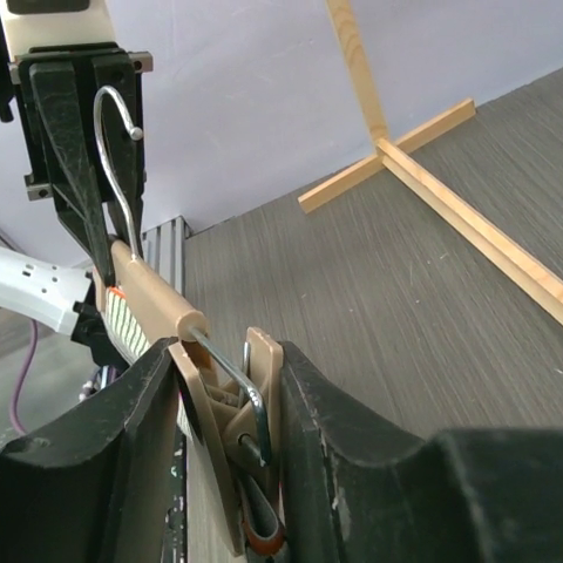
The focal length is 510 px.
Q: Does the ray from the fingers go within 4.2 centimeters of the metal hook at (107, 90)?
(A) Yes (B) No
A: (B)
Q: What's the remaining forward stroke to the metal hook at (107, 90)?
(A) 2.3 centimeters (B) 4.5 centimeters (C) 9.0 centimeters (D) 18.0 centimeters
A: (D)
